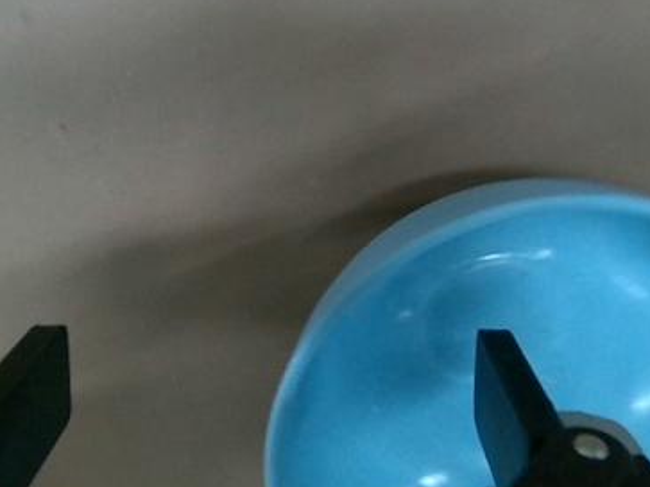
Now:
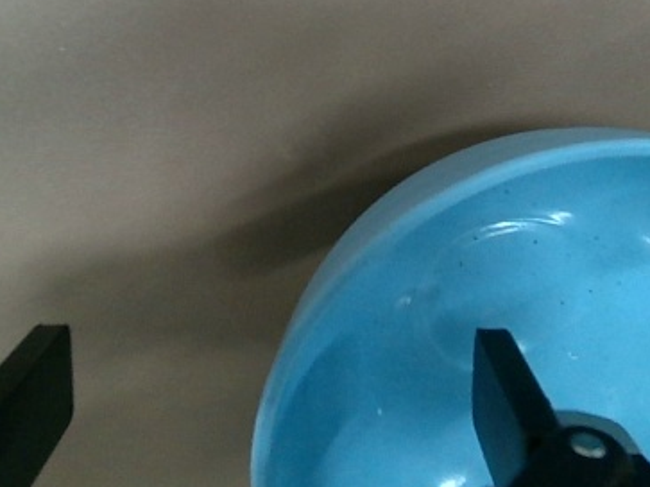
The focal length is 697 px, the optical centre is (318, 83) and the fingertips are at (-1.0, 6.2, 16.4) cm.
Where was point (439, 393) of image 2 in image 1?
[431, 399]
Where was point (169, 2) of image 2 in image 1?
[224, 39]
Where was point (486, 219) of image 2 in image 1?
[481, 251]
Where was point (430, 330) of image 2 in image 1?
[426, 345]
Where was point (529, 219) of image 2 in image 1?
[518, 254]
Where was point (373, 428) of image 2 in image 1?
[372, 429]
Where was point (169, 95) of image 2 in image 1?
[217, 118]
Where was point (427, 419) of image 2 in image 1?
[419, 423]
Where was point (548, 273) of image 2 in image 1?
[532, 302]
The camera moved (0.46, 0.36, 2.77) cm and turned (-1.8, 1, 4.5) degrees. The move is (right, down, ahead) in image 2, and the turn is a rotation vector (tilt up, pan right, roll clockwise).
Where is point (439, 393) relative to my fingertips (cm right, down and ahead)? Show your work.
Same point in image 1: (431, 399)
Lens distortion: small
Without the rotation = (431, 399) rotated by (1.8, -1, -4.5) degrees = (440, 363)
Disparity in y = 363 − 393 = -30 px
Pixels from centre = 363 − 83 = 280 px
Depth = (focal length × move down − pixels from centre × move ahead) ÷ disparity = (697 × 0.36 − 280 × 2.77) ÷ (-30) = (250.92 − 775.6) ÷ (-30) = -524.68 ÷ (-30) = 17.5 cm
Right of the camera = (x − centre x) × depth ÷ focal length = (439 − 318) × 17.5 ÷ 697 = 3.0 cm
Down from the camera = (y − centre y) × depth ÷ focal length = (393 − 83) × 17.5 ÷ 697 = 7.8 cm
Offset = (right, down, depth) − fingertips = (3.0, 7.8, 17.5) − (-1.0, 6.2, 16.4) = (4.0, 1.6, 1.1) cm
Would closing now pinch that exact spot? maybe
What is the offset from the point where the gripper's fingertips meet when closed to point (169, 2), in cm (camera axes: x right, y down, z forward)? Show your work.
Same point in image 1: (224, 39)
Lens distortion: small
Without the rotation = (224, 39) rotated by (1.8, -1, -4.5) degrees = (207, 25)
Disparity in x = 207 − 169 = 38 px
Pixels from centre = 207 − 318 = -111 px
Depth = (focal length × move right − pixels from centre × move ahead) ÷ disparity = (697 × 0.46 − (-111) × 2.77) ÷ 38 = (320.62 − (-307.47)) ÷ 38 = 628.09 ÷ 38 = 16.5 cm
Right of the camera = (x − centre x) × depth ÷ focal length = (169 − 318) × 16.5 ÷ 697 = -3.5 cm
Down from the camera = (y − centre y) × depth ÷ focal length = (2 − 83) × 16.5 ÷ 697 = -1.9 cm
Offset = (right, down, depth) − fingertips = (-3.5, -1.9, 16.5) − (-1.0, 6.2, 16.4) = (-2.5, -8.1, 0.1) cm
Would closing now pinch that exact spot? no
